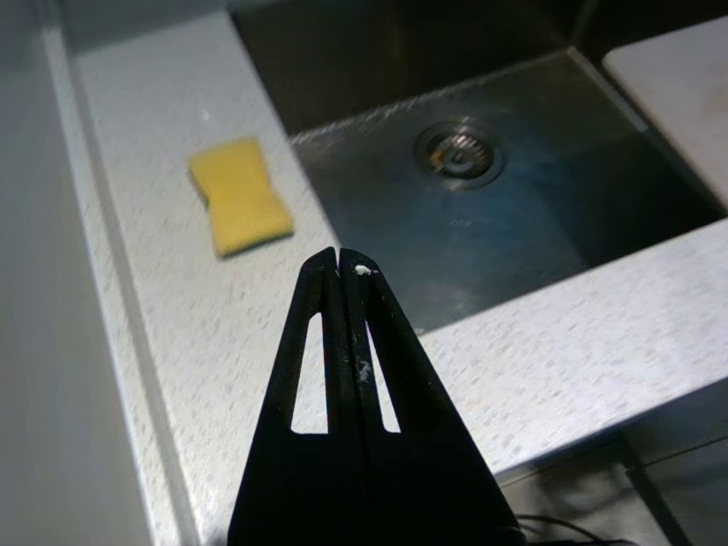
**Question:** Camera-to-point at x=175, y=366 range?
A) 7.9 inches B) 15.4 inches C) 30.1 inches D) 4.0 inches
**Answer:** B

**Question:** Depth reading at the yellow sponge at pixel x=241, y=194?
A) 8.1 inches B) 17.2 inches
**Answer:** B

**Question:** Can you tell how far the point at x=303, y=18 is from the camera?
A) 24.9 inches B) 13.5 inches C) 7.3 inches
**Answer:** A

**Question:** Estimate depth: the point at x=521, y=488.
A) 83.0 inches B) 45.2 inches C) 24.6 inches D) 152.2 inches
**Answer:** B

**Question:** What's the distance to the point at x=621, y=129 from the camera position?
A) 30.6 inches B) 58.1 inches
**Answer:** A

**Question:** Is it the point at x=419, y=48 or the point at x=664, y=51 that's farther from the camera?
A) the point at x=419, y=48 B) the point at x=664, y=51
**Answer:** A

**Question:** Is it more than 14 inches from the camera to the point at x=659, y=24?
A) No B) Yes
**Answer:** B

